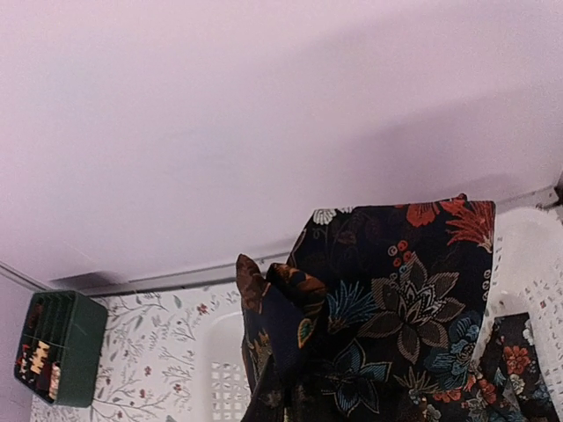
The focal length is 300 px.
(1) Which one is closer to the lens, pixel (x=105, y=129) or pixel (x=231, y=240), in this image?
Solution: pixel (x=105, y=129)
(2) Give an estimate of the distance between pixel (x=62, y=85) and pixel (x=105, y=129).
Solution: 0.059 metres
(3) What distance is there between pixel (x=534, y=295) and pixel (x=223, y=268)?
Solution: 0.397 metres
